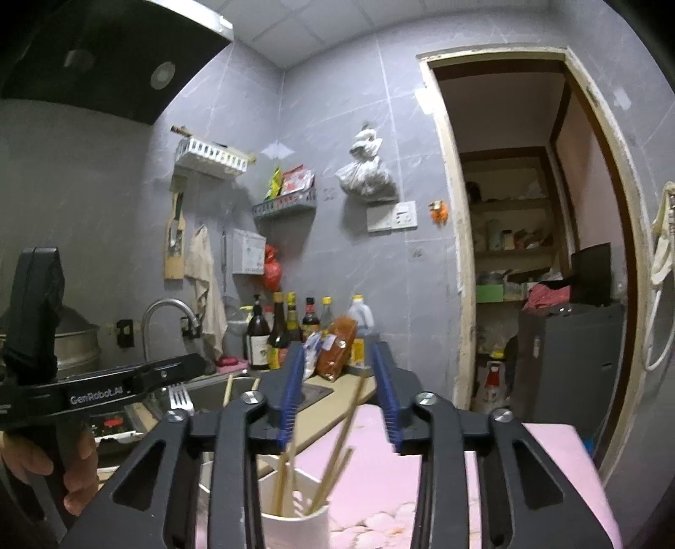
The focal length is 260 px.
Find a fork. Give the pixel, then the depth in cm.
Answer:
[180, 399], 23.8 cm

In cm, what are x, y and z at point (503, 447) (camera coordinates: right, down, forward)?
(5.1, 5.0, 5.5)

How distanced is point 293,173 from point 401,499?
1049 mm

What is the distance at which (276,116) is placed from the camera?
1111mm

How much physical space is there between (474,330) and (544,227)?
1510mm

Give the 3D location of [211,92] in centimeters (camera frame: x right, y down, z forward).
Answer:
(-51.0, -78.4, 76.9)

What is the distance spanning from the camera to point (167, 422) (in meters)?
0.065

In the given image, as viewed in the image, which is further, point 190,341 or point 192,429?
point 190,341

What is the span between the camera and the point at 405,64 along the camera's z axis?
775mm

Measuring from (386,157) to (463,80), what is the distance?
1179mm

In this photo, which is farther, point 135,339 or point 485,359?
point 485,359

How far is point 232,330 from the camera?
851 mm

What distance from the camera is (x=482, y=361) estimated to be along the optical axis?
159.1 cm

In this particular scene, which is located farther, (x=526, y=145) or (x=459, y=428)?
(x=526, y=145)

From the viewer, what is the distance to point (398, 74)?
791mm

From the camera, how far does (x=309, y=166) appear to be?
3.295 ft

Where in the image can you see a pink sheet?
(563, 450)

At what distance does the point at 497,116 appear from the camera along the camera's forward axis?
4.857 ft

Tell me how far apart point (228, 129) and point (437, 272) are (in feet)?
3.177
